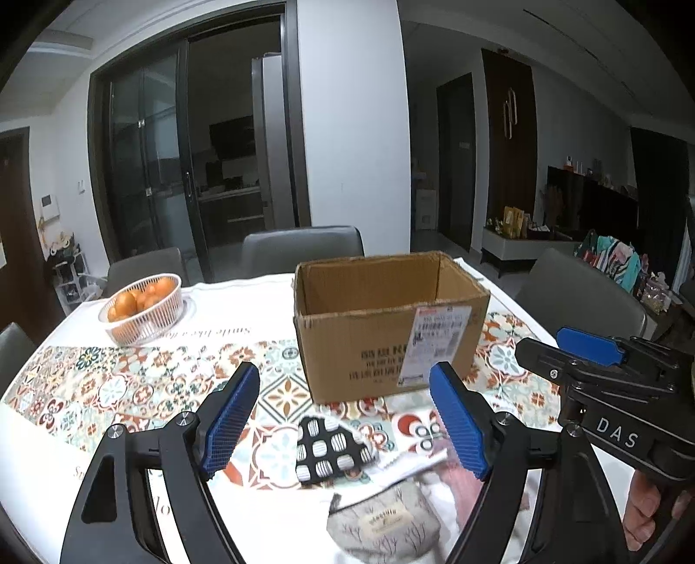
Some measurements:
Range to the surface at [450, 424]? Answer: 93 mm.
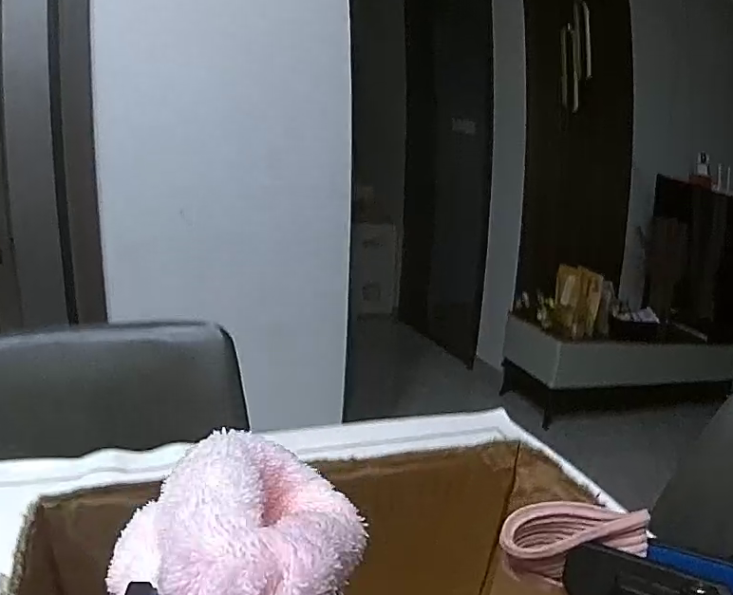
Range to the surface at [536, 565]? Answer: 160 mm.
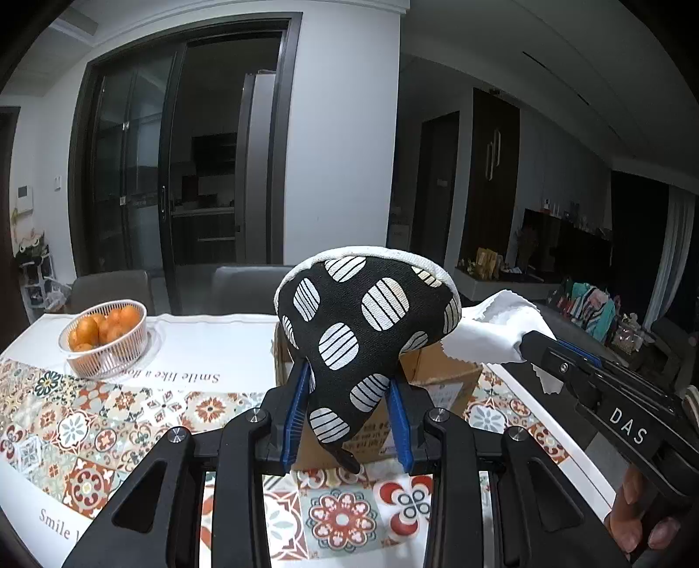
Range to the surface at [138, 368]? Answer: 424 mm.
